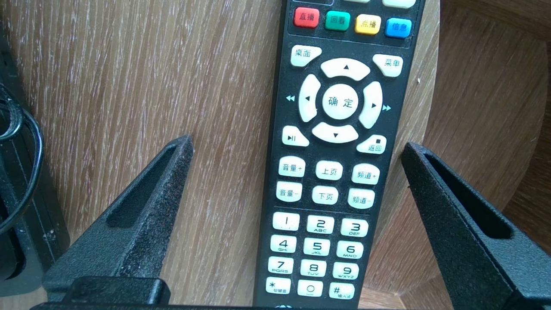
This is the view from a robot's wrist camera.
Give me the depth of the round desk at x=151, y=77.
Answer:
0.123 m
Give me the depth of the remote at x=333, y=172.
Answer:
0.114 m
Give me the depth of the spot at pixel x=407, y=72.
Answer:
0.107 m
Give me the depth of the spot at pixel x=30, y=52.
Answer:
0.119 m
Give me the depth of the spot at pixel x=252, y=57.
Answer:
0.121 m
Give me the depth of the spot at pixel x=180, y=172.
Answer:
0.110 m
